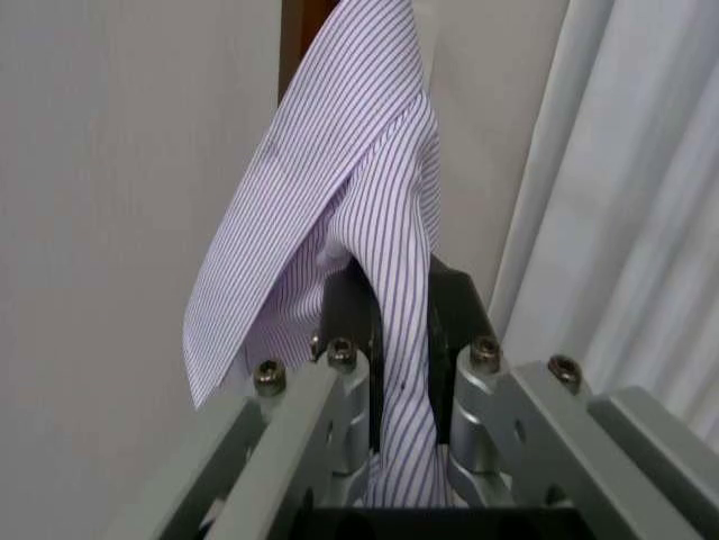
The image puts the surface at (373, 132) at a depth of 12.6 cm.
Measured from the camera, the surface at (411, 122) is 12.4 cm away.
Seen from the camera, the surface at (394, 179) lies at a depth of 12.1 cm.
